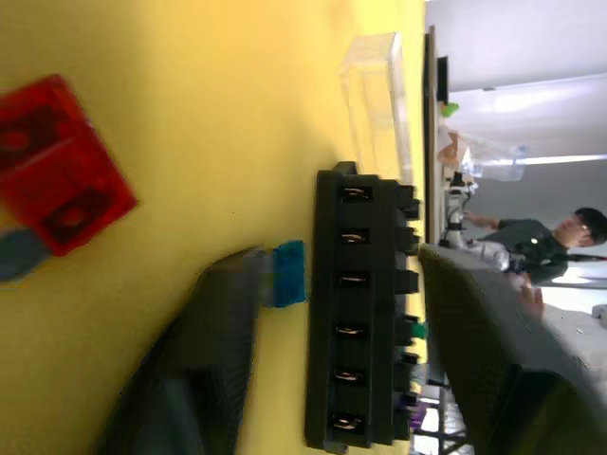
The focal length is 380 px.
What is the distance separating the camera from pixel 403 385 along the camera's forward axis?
127 millimetres

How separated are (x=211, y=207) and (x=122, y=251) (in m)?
0.024

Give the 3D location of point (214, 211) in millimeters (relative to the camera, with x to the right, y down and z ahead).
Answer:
(-20, -4, 83)

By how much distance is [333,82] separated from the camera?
15.1 centimetres

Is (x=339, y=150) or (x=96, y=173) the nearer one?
(x=96, y=173)

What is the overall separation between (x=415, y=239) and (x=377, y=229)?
1.5 centimetres

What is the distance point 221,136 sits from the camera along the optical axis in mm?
84

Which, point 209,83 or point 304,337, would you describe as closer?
point 209,83

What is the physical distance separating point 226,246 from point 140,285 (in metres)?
0.026

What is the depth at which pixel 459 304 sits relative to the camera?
72mm

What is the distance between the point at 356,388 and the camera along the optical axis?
0.123 meters

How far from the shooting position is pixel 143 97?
64mm

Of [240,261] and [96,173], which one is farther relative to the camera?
[240,261]

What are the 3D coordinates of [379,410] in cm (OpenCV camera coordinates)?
(2.4, 5.9, 12.0)

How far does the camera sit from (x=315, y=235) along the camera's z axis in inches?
5.13

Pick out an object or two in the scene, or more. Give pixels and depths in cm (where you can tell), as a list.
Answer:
- person [561,242]
- red fuse [62,172]: 5.2 cm

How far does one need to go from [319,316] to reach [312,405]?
0.029 meters

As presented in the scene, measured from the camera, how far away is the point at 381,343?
0.403ft
